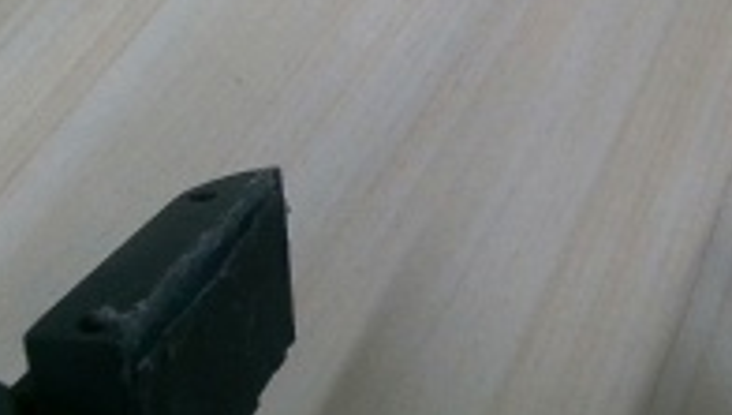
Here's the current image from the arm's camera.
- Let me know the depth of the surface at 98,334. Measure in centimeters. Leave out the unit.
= 7.0
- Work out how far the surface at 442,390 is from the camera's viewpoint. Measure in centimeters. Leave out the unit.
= 12.3
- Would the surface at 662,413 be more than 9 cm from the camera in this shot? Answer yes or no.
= yes
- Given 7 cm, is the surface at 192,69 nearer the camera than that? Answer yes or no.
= no
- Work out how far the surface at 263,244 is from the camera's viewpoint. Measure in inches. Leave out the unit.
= 3.6
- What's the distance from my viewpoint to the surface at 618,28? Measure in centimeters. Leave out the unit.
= 14.5
